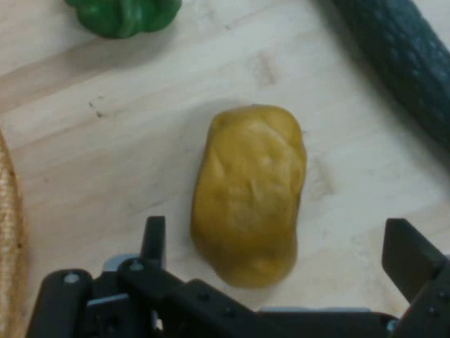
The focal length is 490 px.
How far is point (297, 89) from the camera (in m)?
0.29
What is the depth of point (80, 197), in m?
0.28
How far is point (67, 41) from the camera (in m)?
0.30
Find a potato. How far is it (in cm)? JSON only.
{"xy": [249, 191], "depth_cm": 22.7}
